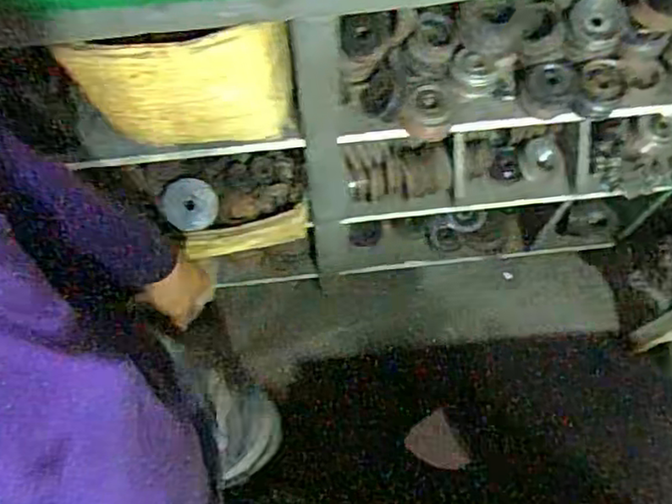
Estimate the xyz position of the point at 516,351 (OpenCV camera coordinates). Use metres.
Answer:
(0.385, 0.212, 1.420)

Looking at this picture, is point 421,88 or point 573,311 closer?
point 421,88

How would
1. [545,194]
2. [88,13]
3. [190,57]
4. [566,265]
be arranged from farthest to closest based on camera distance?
1. [566,265]
2. [545,194]
3. [190,57]
4. [88,13]

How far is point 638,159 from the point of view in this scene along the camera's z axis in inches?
40.83

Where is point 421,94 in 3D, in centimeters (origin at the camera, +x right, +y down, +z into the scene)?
(10.7, -19.6, 82.7)

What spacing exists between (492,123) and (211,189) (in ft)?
1.311

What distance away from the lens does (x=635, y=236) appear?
1246 millimetres

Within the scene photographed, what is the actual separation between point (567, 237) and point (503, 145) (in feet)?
1.050

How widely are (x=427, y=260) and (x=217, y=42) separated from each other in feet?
2.408

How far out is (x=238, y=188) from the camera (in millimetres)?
973

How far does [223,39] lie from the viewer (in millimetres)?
673

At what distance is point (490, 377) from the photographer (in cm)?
138.3

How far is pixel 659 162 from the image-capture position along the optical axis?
1.028m

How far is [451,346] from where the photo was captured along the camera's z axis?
1.421m

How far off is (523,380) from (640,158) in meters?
0.550

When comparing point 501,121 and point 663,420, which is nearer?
point 501,121

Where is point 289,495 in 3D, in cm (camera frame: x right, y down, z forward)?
(-8.4, 43.6, 119.5)

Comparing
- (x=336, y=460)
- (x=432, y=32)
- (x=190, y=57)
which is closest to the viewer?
(x=190, y=57)

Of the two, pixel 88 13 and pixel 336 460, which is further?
pixel 336 460

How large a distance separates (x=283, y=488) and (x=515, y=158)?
2.318 feet

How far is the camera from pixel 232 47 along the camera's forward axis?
26.99 inches

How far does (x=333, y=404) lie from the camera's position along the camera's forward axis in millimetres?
1353

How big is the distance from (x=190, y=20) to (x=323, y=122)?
0.266 m
